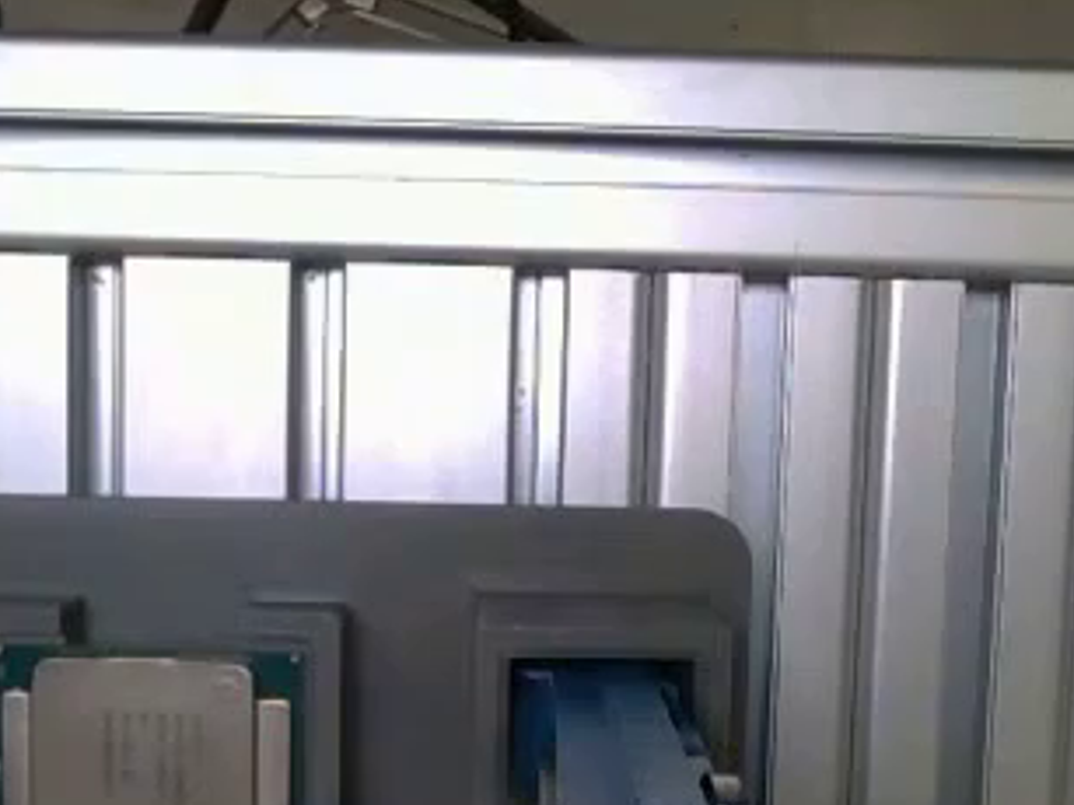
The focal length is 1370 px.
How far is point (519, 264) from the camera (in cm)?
24.4
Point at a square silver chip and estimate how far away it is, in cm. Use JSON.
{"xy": [145, 743], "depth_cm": 22.7}
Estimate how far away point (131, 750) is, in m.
0.227
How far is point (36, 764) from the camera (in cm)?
22.8
